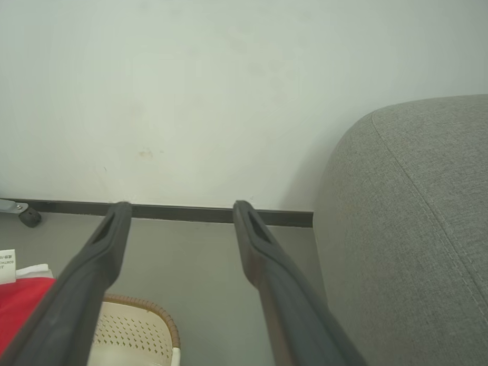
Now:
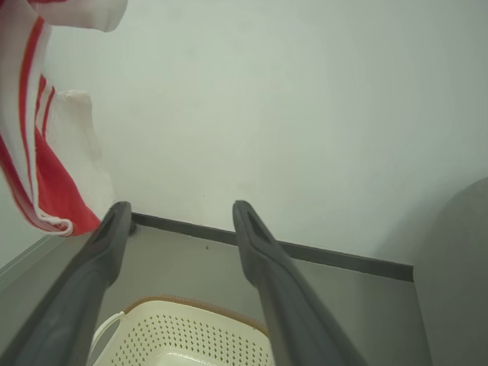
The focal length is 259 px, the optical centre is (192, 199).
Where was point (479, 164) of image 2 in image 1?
[363, 99]
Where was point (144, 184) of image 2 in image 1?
[33, 163]
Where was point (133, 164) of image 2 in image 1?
[14, 142]
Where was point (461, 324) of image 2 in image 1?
[346, 270]
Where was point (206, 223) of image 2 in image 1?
[114, 198]
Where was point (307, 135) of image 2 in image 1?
[192, 84]
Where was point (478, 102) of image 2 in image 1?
[355, 28]
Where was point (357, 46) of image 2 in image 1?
out of view
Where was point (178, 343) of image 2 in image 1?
hidden
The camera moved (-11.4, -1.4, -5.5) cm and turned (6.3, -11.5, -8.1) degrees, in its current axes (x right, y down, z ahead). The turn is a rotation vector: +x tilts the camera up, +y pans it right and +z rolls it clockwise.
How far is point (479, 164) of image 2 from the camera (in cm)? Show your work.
Match in image 1: (363, 99)
Lens distortion: too large to triangulate
Depth by eye ≈ 41.0 cm
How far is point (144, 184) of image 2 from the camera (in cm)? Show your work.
Match in image 1: (33, 163)
Lens distortion: small
Corrected for the turn = (33, 163) rotated by (-6.3, 11.5, 8.1) degrees = (103, 177)
Parallax in x = 103 − 144 = -41 px
Pixels from centre = 103 − 192 = -89 px
Depth = (focal length × move right − pixels from centre × move ahead) ÷ parallax = (259 × (-11.4) − (-89) × (-5.5)) ÷ (-41) = (-2952.6 − 489.5) ÷ (-41) = -3442.1 ÷ (-41) = 84.0 cm
